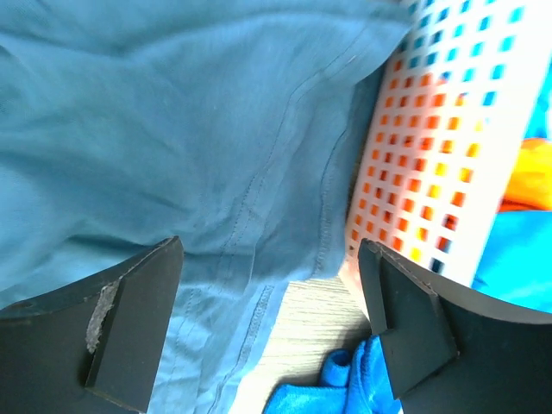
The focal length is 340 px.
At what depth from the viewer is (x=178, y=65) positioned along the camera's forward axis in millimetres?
151

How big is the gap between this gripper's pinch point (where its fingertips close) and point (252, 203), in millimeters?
43

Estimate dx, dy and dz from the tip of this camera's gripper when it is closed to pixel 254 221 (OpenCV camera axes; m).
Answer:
(-0.010, -0.010, 0.042)

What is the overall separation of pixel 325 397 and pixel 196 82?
24.4 cm

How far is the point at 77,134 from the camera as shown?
13.8cm

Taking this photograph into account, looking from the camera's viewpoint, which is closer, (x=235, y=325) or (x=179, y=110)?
(x=179, y=110)

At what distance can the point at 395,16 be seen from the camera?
0.586ft

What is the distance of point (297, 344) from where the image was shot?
9.86 inches

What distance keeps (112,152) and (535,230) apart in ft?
0.673

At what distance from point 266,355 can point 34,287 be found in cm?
15.3

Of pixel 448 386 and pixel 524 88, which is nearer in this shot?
pixel 448 386

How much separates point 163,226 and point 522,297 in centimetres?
18.5

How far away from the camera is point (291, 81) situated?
17.7cm

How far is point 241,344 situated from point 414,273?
5.95 inches

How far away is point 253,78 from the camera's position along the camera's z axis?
170 mm

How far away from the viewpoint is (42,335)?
0.062 m

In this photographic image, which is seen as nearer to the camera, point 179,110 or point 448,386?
point 448,386

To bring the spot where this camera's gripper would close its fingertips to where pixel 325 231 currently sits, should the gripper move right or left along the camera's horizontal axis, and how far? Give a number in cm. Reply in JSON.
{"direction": "right", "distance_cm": 3.4}

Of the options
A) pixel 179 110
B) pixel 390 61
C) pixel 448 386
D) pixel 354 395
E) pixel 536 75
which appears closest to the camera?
pixel 448 386

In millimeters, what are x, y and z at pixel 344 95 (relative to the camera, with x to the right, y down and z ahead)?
(40, -66, 198)

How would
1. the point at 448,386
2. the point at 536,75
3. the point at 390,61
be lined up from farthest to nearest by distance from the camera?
1. the point at 390,61
2. the point at 536,75
3. the point at 448,386

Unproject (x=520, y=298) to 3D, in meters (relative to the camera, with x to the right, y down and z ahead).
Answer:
(0.126, 0.048, 0.173)

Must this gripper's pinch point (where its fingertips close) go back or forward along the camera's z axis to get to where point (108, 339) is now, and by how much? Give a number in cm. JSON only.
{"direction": "back", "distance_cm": 6.4}

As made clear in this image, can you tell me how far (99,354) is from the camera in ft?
0.269

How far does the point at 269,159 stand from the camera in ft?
0.604

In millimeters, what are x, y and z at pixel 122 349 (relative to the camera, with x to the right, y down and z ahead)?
(-43, 40, 94)

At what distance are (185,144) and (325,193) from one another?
95 millimetres
